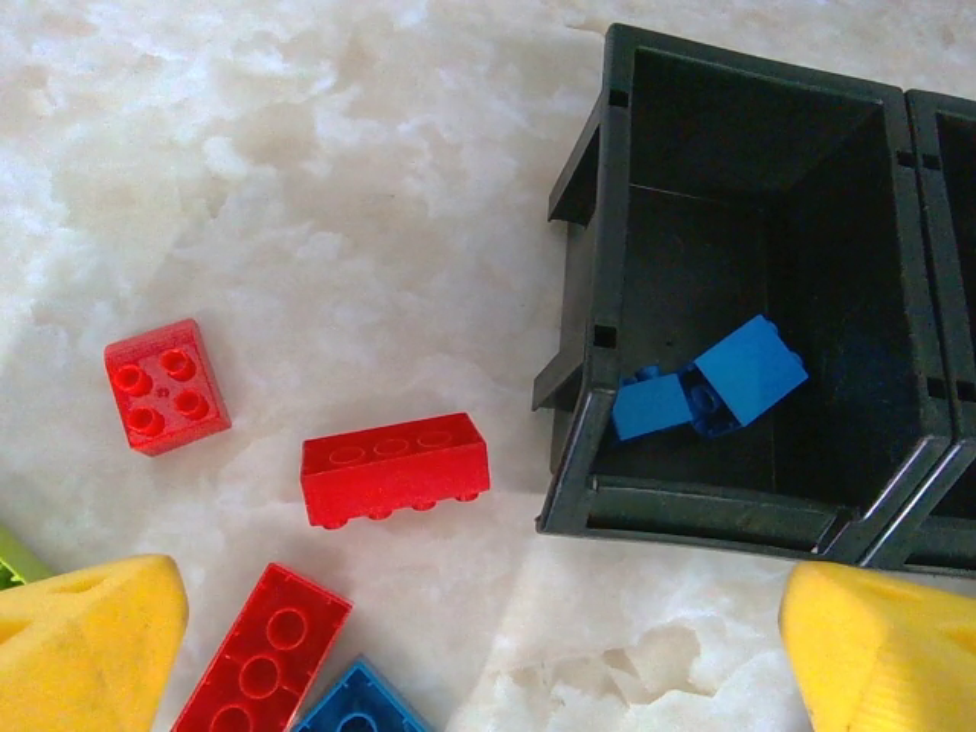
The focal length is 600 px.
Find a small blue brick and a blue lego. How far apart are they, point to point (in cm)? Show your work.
Small blue brick: at (751, 366), depth ≈ 23.5 cm
Blue lego: at (360, 702), depth ≈ 19.6 cm
Offset in the image plane ≈ 18.3 cm
Depth offset = 23.5 - 19.6 = 3.9 cm
Distance = sqrt(offset in the image plane^2 + depth offset^2) = sqrt(18.3^2 + 3.9^2) = 18.7 cm
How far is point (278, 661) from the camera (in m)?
0.195
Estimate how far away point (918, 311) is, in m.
0.200
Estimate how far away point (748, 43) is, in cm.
33.5
